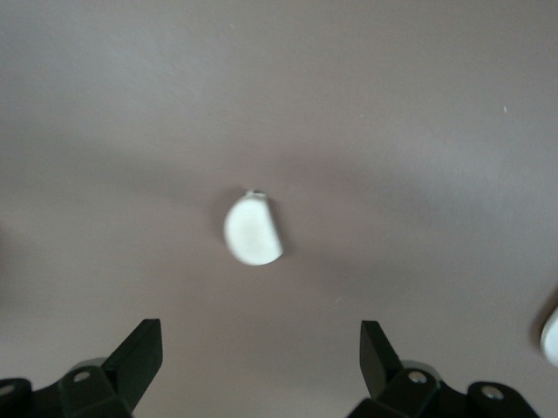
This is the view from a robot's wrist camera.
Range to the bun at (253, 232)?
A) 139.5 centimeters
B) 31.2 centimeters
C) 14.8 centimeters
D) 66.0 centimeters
B) 31.2 centimeters
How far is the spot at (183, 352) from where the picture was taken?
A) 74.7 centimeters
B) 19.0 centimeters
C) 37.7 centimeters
C) 37.7 centimeters
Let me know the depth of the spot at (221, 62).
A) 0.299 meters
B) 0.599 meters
A) 0.299 meters
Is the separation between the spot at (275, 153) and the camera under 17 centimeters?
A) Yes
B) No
B) No
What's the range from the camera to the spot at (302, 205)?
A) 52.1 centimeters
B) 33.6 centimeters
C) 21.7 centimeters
B) 33.6 centimeters
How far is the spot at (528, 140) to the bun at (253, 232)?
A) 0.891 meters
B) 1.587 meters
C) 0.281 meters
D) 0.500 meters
C) 0.281 meters
